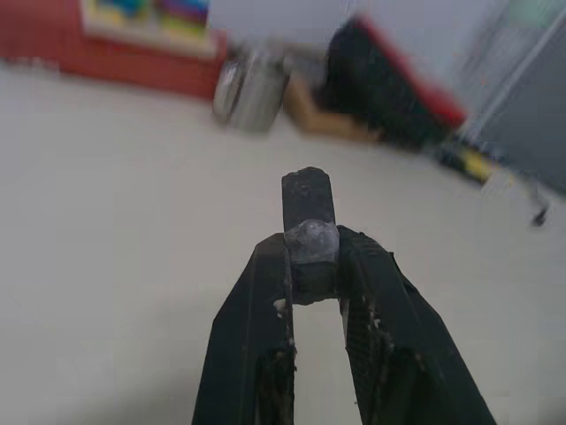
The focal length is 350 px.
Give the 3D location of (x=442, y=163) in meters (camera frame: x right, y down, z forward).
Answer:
(0.256, -0.083, 0.558)

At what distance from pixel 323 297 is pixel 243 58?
0.322 metres

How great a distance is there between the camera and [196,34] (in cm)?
39.2

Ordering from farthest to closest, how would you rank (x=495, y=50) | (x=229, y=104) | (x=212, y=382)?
1. (x=495, y=50)
2. (x=229, y=104)
3. (x=212, y=382)

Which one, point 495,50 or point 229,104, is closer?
point 229,104

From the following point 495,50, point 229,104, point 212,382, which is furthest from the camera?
point 495,50

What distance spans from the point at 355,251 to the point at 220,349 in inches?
1.49

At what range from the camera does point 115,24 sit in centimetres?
33.8

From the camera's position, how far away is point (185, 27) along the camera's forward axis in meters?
0.398

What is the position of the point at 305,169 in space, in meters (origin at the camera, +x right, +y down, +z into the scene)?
(0.007, -0.014, 0.106)

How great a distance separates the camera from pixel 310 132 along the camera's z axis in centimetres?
48.4

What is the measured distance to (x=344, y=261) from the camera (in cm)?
8.5

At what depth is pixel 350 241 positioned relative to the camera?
8.7 centimetres

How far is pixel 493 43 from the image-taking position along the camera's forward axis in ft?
2.492

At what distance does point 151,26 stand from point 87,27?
63 millimetres

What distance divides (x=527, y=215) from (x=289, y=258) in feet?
1.907

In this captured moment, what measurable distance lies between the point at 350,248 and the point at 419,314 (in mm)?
24

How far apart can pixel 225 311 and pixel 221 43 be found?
39.0 cm

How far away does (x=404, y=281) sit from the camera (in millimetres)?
72

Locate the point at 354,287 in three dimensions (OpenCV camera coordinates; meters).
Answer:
(0.016, 0.016, 0.076)

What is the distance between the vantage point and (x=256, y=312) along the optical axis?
6.5 centimetres

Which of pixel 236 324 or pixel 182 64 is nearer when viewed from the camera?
pixel 236 324
